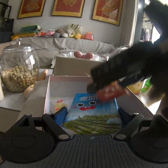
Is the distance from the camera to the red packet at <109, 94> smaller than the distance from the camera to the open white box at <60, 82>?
yes

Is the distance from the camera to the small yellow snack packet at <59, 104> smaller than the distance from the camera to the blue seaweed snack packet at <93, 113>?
no

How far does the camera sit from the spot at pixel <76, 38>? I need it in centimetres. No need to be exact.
The spot at pixel <76, 38> sits 181 centimetres from the camera.

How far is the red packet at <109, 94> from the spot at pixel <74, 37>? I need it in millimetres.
The 3D distance between the red packet at <109, 94> and the spot at pixel <74, 37> comes to 1949 millimetres.

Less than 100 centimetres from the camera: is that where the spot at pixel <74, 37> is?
no

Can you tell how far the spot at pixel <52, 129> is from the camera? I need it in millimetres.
The spot at pixel <52, 129> has a depth from the camera of 69 millimetres.

